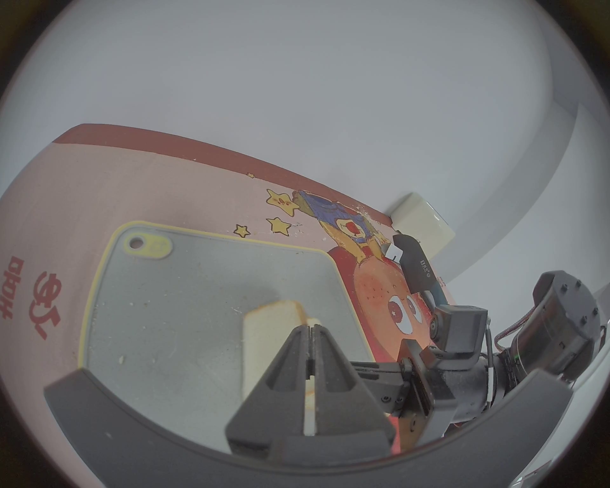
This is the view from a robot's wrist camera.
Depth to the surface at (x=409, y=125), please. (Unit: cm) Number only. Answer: 36.7
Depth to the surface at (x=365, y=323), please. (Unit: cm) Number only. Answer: 19.6
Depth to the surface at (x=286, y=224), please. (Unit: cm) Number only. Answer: 24.6
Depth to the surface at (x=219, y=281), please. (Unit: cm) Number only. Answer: 13.4
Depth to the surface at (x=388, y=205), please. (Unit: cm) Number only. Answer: 61.5
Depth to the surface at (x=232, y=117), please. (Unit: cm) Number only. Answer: 26.7
